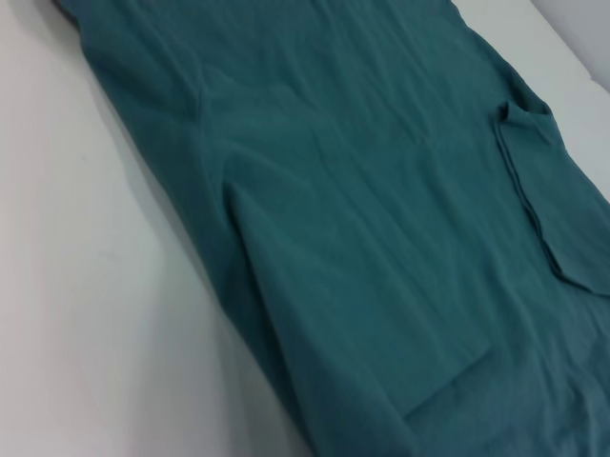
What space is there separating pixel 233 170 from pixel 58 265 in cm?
9.6

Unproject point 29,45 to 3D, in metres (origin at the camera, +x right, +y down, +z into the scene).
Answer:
(-0.120, -0.084, 0.261)

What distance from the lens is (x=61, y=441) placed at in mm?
173

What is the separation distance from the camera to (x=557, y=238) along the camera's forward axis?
0.439 meters

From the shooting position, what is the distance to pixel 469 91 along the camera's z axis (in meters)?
0.519

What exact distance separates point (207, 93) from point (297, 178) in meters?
0.063

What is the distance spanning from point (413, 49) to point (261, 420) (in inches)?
15.28

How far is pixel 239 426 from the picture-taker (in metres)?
0.208

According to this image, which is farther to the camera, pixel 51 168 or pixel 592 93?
pixel 592 93

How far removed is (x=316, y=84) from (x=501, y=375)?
0.683 ft

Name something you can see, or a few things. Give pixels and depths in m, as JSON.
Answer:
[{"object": "shirt", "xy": [381, 238], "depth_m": 0.315}]

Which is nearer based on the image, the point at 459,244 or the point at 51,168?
the point at 51,168

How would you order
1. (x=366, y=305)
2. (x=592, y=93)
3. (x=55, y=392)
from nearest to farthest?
(x=55, y=392), (x=366, y=305), (x=592, y=93)

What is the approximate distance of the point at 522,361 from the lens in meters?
0.313

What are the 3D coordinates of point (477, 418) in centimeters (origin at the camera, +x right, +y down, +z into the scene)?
(8.2, 8.6, 26.9)

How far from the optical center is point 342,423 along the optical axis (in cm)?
21.2

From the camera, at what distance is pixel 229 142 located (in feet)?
0.937

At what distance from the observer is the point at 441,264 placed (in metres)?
0.332
